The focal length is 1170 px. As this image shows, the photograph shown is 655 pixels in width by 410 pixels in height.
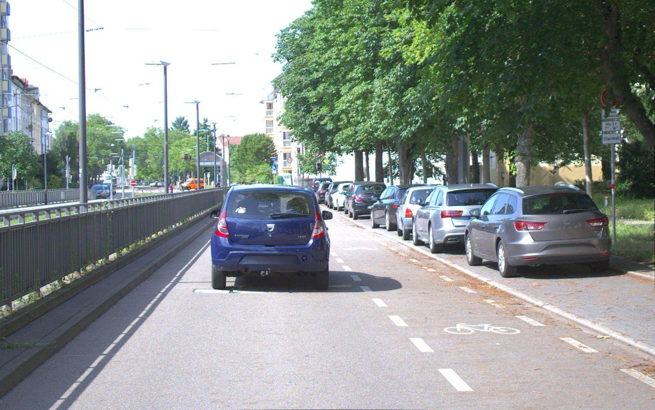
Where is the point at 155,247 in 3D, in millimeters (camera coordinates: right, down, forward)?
(-3291, 897, 22690)

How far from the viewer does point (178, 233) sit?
1105 inches

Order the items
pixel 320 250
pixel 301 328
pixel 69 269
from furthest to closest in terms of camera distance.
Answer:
pixel 320 250, pixel 69 269, pixel 301 328

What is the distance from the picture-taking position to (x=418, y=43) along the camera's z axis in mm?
40971

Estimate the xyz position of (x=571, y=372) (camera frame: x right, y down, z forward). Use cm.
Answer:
(203, 140, 964)

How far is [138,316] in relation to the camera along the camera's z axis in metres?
13.3

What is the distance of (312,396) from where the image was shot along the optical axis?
27.9ft

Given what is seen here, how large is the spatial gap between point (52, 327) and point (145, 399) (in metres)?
3.13

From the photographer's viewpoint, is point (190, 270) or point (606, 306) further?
point (190, 270)

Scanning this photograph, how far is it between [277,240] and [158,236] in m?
9.44

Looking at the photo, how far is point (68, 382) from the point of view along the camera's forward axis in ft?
29.6

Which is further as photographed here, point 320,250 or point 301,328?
point 320,250

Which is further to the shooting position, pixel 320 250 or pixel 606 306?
pixel 320 250

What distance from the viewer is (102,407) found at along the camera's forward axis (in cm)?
806

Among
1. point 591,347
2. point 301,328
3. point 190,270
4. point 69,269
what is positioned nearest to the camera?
point 591,347

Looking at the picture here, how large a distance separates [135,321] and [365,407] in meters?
5.30

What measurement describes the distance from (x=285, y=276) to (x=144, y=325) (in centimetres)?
414

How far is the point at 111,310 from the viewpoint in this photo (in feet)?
44.0

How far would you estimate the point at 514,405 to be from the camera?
8263mm

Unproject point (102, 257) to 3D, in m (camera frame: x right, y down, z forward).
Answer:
(-3.18, 0.81, 16.67)

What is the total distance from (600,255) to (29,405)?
11750 mm

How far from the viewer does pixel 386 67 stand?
166 feet

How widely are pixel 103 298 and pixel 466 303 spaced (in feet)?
15.2
